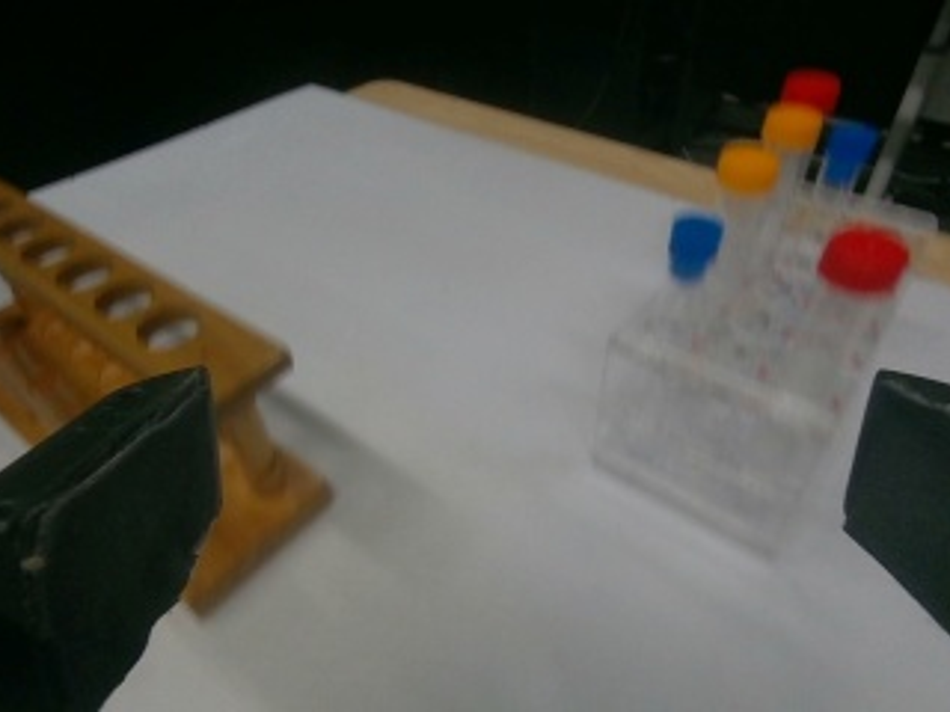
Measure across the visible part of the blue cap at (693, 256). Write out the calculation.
Actual size ≈ 2.2 cm
Edge pixels: (689, 281), (700, 214)
Size in pixels = √((700 - 689)² + (281 - 214)²) = 68 px
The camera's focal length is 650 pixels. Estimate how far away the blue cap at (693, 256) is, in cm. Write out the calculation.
Depth = focal length · actual size / size in pixels = 650 · 2.2 / 68 = 21.0 cm
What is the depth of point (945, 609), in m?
0.073
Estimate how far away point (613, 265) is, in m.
0.395
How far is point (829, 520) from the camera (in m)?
0.257
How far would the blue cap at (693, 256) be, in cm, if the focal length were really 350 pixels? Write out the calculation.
Depth = focal length · actual size / size in pixels = 350 · 2.2 / 68 = 11.3 cm
